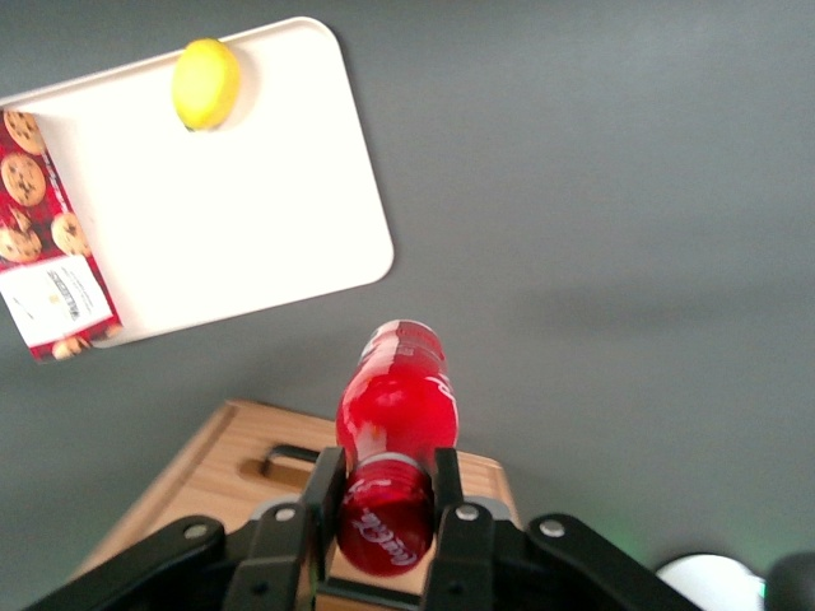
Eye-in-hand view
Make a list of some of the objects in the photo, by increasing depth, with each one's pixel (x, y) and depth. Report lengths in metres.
yellow lemon: [206, 74]; 0.428 m
wooden box: [218, 475]; 0.441 m
red cookie box: [59, 299]; 0.496 m
white tray: [278, 204]; 0.512 m

